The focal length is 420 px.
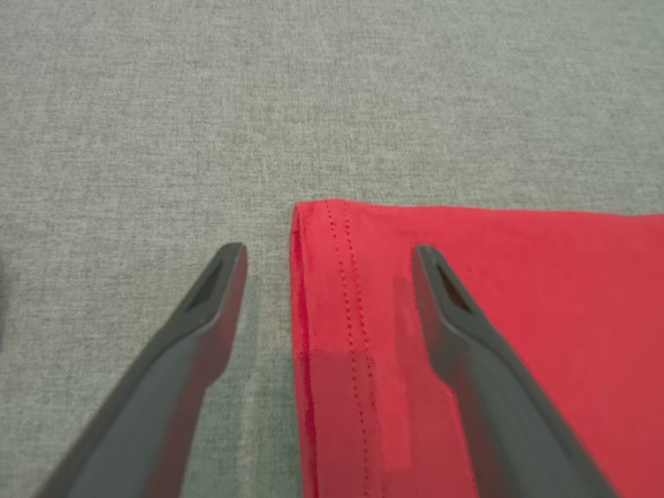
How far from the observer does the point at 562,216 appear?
0.149 metres

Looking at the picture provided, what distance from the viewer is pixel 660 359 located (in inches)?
5.31

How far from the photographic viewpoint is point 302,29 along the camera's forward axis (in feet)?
0.545

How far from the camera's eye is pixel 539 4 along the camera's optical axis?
192 millimetres

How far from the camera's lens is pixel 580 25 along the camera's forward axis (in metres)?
0.188

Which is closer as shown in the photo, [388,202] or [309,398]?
[309,398]

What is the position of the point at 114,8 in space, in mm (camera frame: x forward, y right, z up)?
(160, -88, 98)

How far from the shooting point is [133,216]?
0.129 metres

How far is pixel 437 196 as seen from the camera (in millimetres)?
144

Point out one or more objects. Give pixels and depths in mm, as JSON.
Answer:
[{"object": "garment", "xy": [622, 326], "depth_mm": 137}]

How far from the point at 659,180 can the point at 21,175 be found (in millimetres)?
229

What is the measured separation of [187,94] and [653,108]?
0.189 metres

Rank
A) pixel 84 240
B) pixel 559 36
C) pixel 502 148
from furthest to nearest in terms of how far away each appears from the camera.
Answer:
pixel 559 36, pixel 502 148, pixel 84 240

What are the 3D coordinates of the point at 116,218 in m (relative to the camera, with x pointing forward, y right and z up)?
(0.128, -0.069, 0.010)

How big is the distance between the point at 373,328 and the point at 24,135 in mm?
134

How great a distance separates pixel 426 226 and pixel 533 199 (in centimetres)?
4.1

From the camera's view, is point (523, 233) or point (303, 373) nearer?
point (303, 373)

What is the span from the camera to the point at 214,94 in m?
0.149
